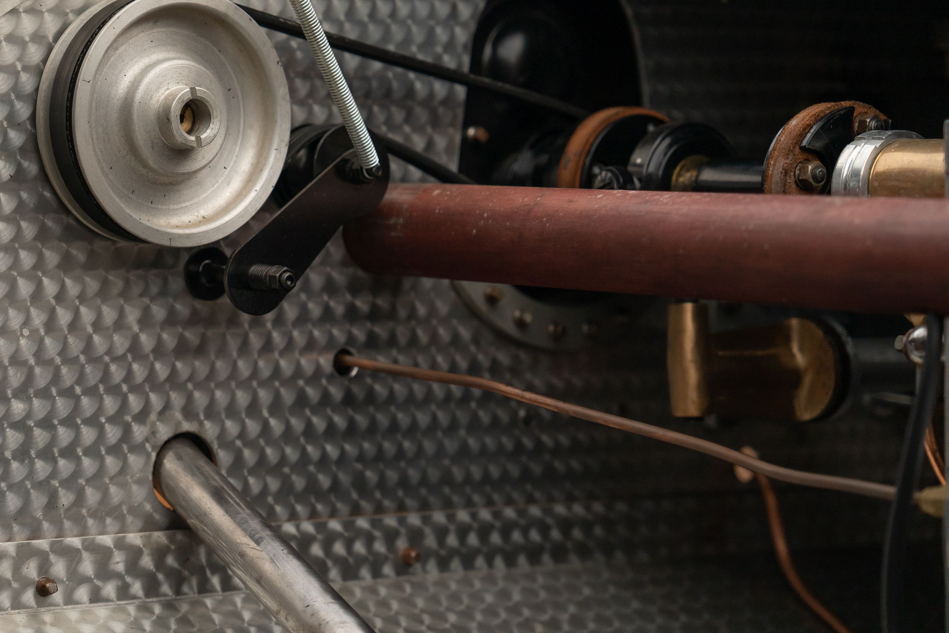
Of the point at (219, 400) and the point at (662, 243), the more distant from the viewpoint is the point at (219, 400).
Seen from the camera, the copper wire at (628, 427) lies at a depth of 112 centimetres.
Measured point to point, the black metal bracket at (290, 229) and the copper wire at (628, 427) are 21 centimetres apart.
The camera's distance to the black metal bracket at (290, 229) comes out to 113 centimetres.
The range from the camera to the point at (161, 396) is 115 centimetres.
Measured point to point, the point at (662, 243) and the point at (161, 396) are 29 centimetres apart.
